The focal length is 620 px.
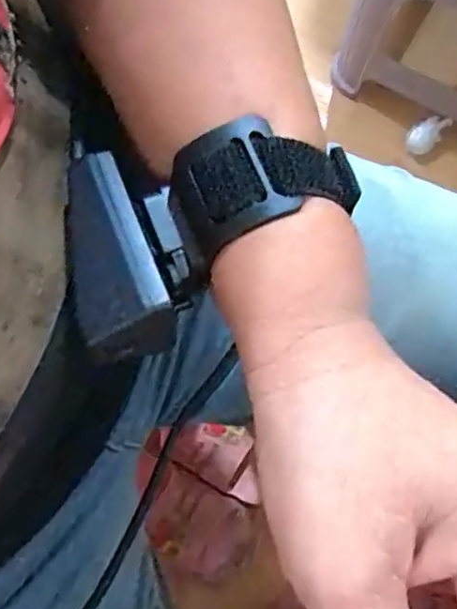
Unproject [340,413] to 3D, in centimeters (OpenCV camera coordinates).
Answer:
(2.9, 2.7, 16.3)

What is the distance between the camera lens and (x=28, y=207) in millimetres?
217

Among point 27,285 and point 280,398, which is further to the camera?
point 27,285

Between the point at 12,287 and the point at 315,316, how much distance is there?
100 millimetres

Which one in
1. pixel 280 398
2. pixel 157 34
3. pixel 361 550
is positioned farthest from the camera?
pixel 157 34

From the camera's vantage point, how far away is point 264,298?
0.592ft

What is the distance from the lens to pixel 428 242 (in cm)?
32.5

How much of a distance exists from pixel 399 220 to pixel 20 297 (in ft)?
0.659

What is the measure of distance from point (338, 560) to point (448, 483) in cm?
3.2

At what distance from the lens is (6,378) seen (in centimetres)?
21.4

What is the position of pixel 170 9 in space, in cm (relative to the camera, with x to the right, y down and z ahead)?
(-2.0, -9.9, 20.0)

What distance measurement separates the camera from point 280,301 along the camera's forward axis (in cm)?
17.9

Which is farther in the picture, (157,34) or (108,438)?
(108,438)

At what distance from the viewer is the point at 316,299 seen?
0.591 ft

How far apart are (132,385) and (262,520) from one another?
1.553ft

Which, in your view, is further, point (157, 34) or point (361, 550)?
point (157, 34)

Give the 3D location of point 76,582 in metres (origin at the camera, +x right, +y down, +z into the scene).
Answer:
(-0.080, 0.148, 0.378)

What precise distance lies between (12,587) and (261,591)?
0.445 m

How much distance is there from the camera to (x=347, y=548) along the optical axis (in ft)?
0.507

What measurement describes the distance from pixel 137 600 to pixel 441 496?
0.287m

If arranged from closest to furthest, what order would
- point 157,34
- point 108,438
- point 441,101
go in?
point 157,34
point 108,438
point 441,101

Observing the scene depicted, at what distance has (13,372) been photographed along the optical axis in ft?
0.709

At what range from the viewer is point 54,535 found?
334 mm
